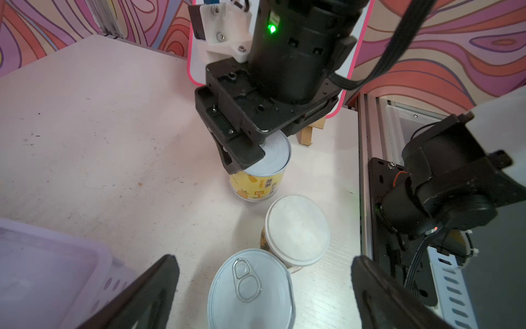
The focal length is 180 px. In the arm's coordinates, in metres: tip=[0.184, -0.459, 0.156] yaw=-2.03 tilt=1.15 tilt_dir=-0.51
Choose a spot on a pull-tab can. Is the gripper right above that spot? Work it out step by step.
Pull-tab can: at (250, 293)
Spot straight below the gripper: (253, 287)
Error right in the image ≈ -0.002 m
Error up in the image ≈ -0.004 m
Image right, in the arm's axes = (cos(yaw), sin(yaw)) = (cos(-2.03), sin(-2.03)) = (-0.443, -0.896)
Image up, in the arm's axes = (-sin(yaw), cos(yaw)) = (0.896, -0.443)
Move = error right × image right + error up × image up = -0.002 × (-0.443, -0.896) + (-0.004) × (0.896, -0.443) = (-0.003, 0.004) m
Goal = tip + move = (0.184, -0.459) + (-0.003, 0.004) = (0.181, -0.455) m
Distance to move = √((-0.003)² + 0.004²) = 0.005 m
Lined up (within 0.02 m)? 0.005 < 0.02, so yes
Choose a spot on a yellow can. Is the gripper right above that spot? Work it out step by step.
Yellow can: at (258, 185)
Spot straight below the gripper: (253, 287)
Error right in the image ≈ 0.001 m
Error up in the image ≈ 0.090 m
Image right, in the arm's axes = (cos(yaw), sin(yaw)) = (cos(-2.03), sin(-2.03)) = (-0.443, -0.896)
Image up, in the arm's axes = (-sin(yaw), cos(yaw)) = (0.896, -0.443)
Move = error right × image right + error up × image up = 0.001 × (-0.443, -0.896) + 0.090 × (0.896, -0.443) = (0.080, -0.041) m
Goal = tip + move = (0.184, -0.459) + (0.080, -0.041) = (0.264, -0.500) m
Distance to move = √(0.080² + (-0.041)²) = 0.090 m
Lined up (within 0.02 m)? 0.090 ≥ 0.02, so no
